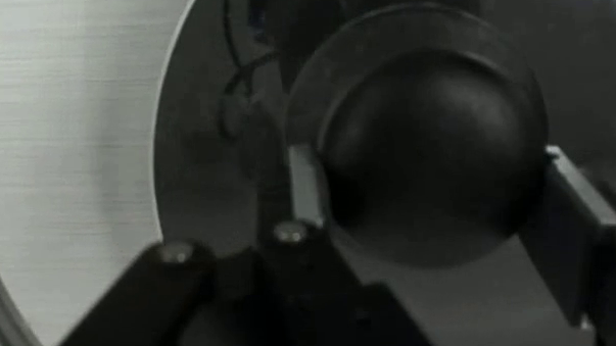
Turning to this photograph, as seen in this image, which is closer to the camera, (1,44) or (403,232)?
(403,232)

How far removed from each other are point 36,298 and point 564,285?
327mm

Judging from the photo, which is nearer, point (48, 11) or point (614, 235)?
point (614, 235)

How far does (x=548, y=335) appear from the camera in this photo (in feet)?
0.700

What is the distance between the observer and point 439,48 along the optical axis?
15.5 centimetres

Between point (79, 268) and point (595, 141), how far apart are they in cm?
28.4

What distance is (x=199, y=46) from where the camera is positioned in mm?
204

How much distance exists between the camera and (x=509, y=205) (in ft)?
0.511

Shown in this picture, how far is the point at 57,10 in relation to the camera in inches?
14.24

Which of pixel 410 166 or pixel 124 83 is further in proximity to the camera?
pixel 124 83

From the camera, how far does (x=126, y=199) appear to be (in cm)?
38.6

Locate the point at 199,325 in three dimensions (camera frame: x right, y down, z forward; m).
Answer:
(-0.016, 0.022, 0.113)

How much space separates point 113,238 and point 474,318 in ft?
0.762

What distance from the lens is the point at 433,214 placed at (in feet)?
0.510

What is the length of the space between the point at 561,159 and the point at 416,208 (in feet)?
0.109

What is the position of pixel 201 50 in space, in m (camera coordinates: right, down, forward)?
(-0.029, -0.034, 0.204)

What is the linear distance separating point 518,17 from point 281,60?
0.211 feet

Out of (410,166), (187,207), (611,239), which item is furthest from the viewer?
(187,207)

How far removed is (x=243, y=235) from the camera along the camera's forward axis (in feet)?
0.708

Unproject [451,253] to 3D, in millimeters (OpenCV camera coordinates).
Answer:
(30, 16, 158)

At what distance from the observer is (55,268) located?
401mm

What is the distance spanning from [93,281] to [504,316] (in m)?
0.253

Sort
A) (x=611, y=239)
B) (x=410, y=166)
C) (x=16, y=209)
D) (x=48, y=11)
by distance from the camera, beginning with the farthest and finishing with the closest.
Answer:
(x=16, y=209)
(x=48, y=11)
(x=410, y=166)
(x=611, y=239)
